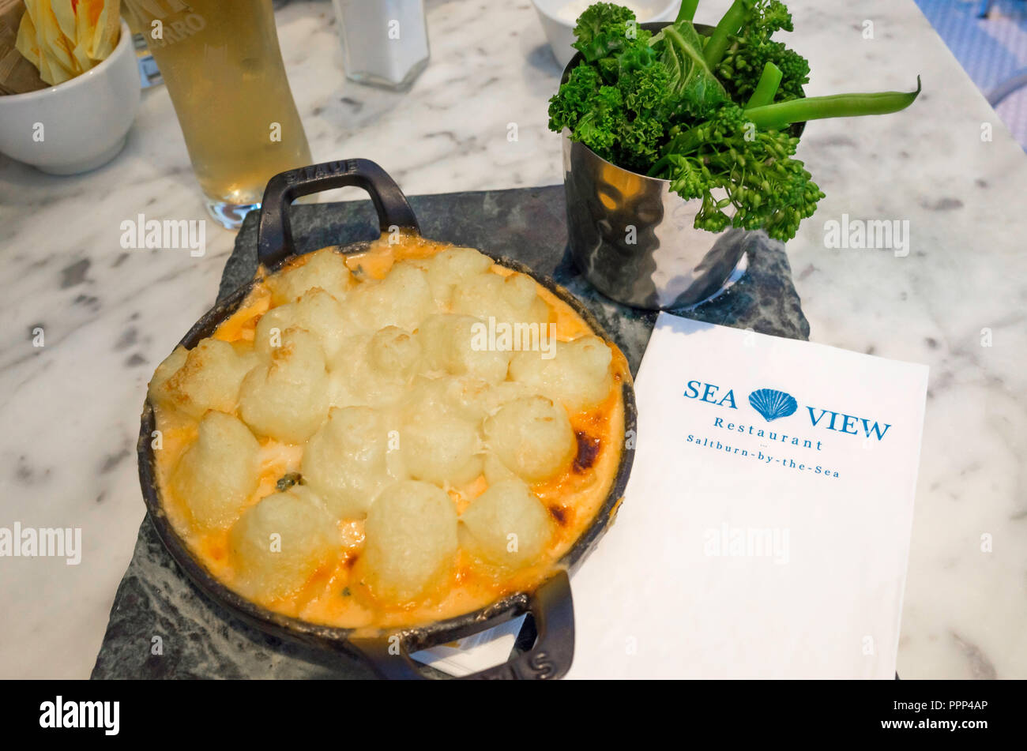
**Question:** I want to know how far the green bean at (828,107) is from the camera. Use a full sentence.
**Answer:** The distance between the lens and the green bean at (828,107) is 34.3 centimetres.

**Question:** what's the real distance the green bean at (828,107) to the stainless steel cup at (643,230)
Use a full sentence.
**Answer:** The actual distance between the green bean at (828,107) and the stainless steel cup at (643,230) is close to 7.6 centimetres.

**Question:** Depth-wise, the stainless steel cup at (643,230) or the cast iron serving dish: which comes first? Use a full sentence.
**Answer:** Comparing how far the stainless steel cup at (643,230) and the cast iron serving dish are from the camera, the nearer is the cast iron serving dish.

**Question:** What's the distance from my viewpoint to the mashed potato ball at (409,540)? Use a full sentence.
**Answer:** The photo places the mashed potato ball at (409,540) at a depth of 29.6 centimetres.

